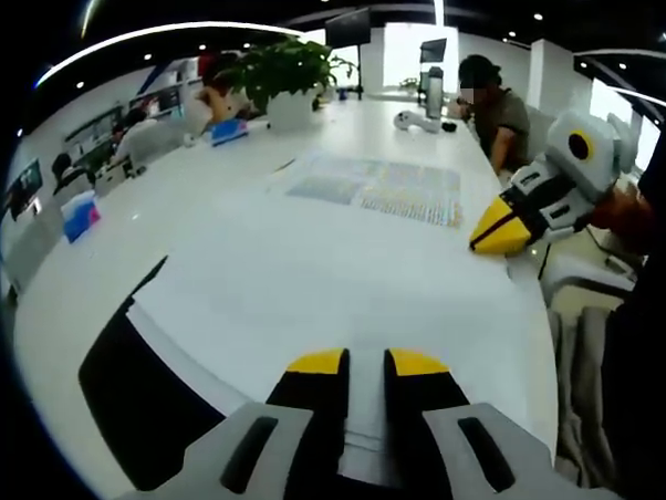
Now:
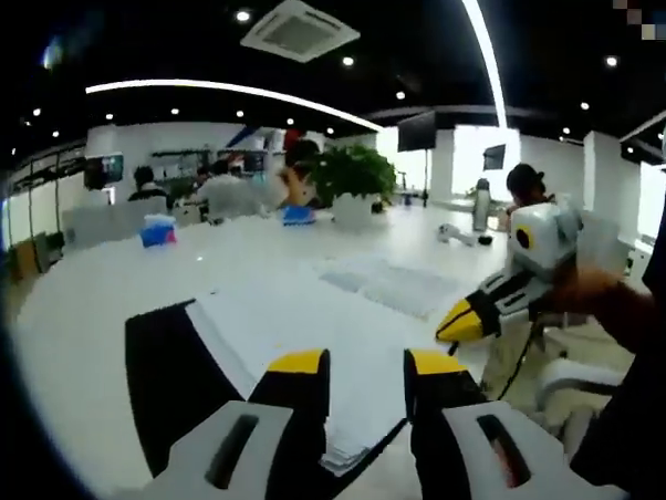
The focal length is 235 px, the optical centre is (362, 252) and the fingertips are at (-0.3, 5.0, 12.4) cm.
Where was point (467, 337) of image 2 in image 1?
[511, 251]
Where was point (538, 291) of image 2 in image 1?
[581, 207]
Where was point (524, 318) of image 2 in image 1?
[568, 234]
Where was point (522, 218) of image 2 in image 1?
[583, 126]
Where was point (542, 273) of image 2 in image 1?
[590, 191]
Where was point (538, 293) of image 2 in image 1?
[582, 210]
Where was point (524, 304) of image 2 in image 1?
[572, 221]
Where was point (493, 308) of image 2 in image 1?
[539, 215]
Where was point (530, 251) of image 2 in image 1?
[584, 164]
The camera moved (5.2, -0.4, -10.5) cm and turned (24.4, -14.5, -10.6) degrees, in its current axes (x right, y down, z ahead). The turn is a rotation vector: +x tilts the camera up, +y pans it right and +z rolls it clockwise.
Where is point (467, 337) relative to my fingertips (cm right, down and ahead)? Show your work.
In image 1: (511, 251)
Lens distortion: too large to triangulate
Estimated depth ≈ 21.3 cm
Right of the camera ≈ 10.8 cm
Down from the camera ≈ 8.9 cm
From the fingertips = (right, down, depth) - fingertips = (10.8, 8.9, 21.3) - (-0.3, 5.0, 12.4) = (11.1, 3.9, 8.9) cm
If I closed now, would that point be between the fingertips? no
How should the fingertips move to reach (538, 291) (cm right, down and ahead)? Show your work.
In image 1: (581, 207)
Lens distortion: too large to triangulate
Estimated depth ≈ 18.4 cm
Right of the camera ≈ 17.6 cm
Down from the camera ≈ 4.0 cm
From the fingertips = (right, down, depth) - fingertips = (17.6, 4.0, 18.4) - (-0.3, 5.0, 12.4) = (17.9, -1.0, 6.0) cm
If I closed now, would that point be between the fingertips? no
